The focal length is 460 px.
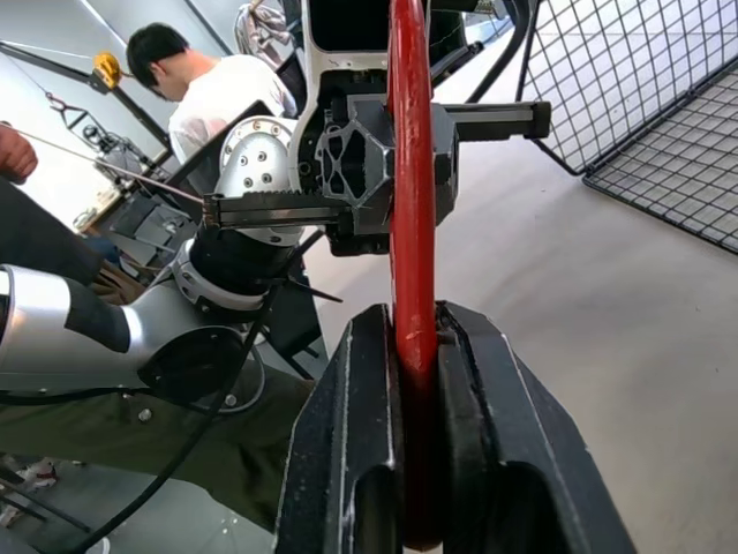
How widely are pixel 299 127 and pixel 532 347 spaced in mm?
167

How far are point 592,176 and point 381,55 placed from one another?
0.686ft

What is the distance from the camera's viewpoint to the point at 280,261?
281 mm

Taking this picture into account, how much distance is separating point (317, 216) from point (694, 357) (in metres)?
0.171

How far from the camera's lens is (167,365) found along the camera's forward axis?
0.280 meters

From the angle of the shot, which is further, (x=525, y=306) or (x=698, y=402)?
(x=525, y=306)

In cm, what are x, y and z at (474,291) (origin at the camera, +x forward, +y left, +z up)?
(30.5, -7.3, -1.0)

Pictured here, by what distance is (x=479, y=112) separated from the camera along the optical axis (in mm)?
153

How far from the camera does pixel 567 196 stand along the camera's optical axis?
0.311 m

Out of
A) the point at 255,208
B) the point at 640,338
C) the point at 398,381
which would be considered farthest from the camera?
the point at 640,338

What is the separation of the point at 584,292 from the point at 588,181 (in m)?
0.092

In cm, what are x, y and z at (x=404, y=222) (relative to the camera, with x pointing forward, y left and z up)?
(7.3, -0.6, 0.9)

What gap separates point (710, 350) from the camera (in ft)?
0.628

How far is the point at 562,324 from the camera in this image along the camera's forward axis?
0.246 meters

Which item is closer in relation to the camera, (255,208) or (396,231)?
(396,231)

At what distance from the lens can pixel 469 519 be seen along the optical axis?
5.9 centimetres

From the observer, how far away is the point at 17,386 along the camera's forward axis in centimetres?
23.4
